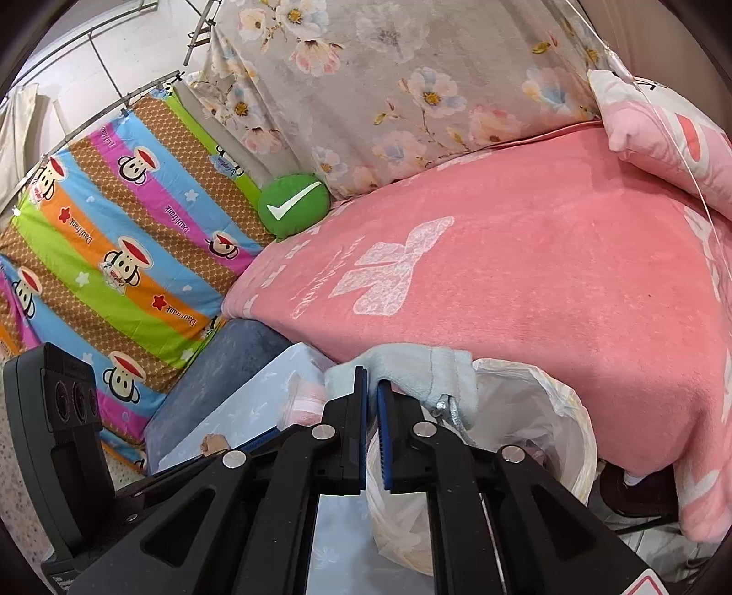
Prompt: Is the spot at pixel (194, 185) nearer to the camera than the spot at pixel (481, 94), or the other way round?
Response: The spot at pixel (481, 94).

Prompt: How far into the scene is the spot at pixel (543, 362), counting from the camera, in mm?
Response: 253 mm.

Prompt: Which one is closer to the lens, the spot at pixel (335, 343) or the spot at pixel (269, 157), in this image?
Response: The spot at pixel (335, 343).

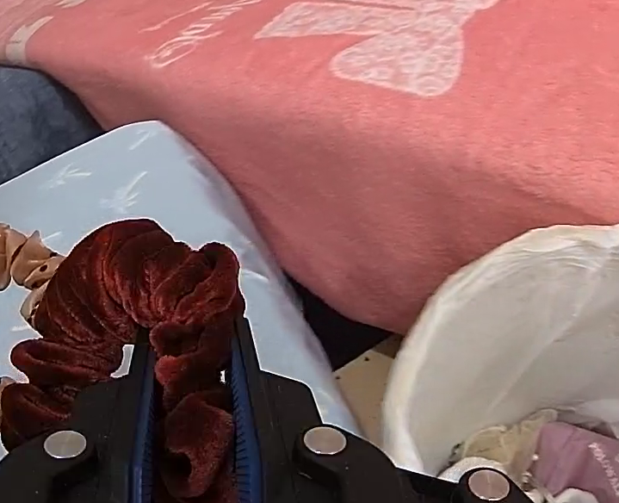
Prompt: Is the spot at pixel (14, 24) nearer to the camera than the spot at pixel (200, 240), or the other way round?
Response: The spot at pixel (200, 240).

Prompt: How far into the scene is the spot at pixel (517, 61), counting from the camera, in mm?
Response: 385 mm.

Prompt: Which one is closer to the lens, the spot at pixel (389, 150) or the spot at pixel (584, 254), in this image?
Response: The spot at pixel (584, 254).

